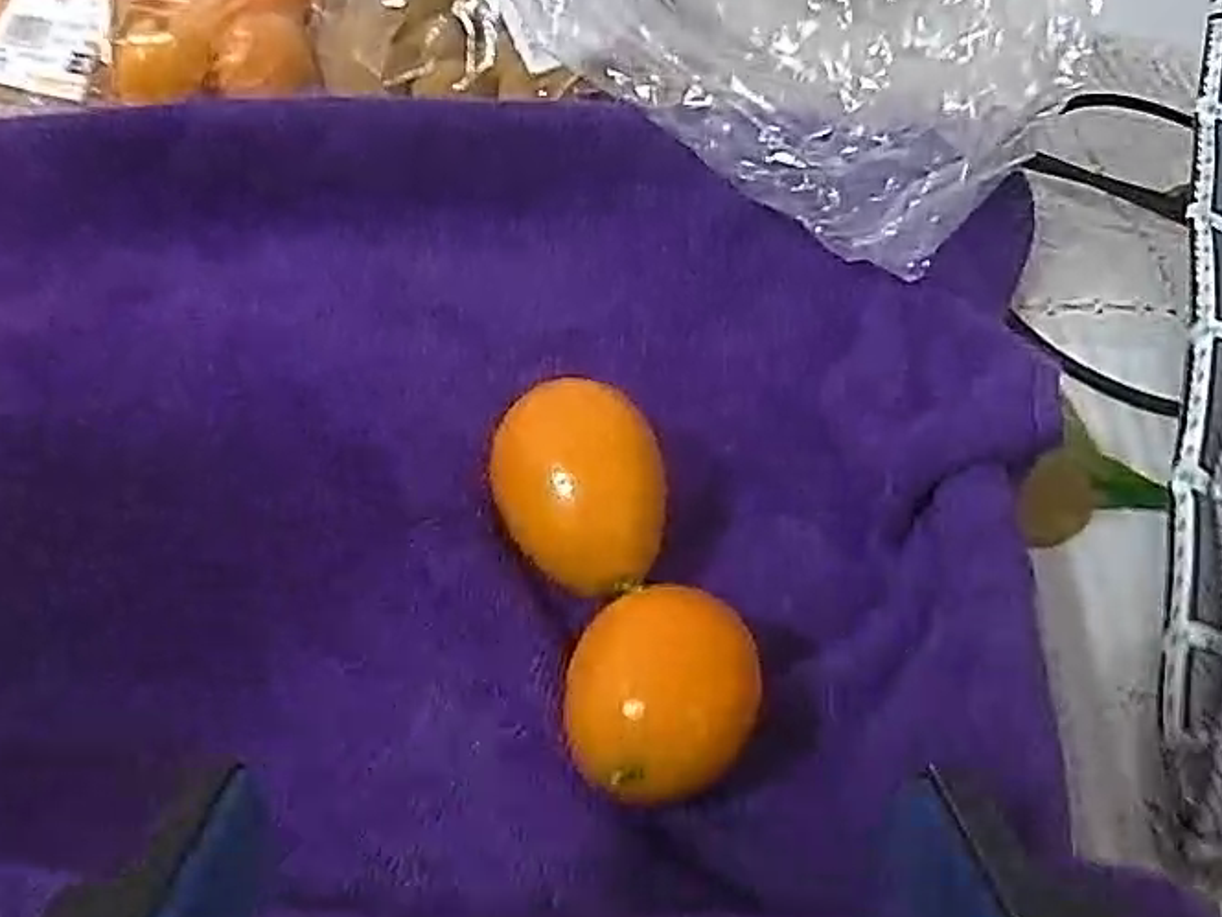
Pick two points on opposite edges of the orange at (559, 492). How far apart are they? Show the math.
Real size ≈ 3.1 cm
Edges: (497, 508), (663, 466)
Size in pixels = √((663 - 497)² + (508 - 466)²) = 171 px
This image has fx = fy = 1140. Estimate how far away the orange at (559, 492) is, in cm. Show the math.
Distance = focal length · real size / size in pixels = 1140 · 3.1 / 171 = 20.7 cm
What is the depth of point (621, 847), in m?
0.18
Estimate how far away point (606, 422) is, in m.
0.20
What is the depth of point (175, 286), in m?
0.27
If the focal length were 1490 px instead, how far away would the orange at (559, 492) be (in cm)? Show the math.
Distance = focal length · real size / size in pixels = 1490 · 3.1 / 171 = 27.0 cm
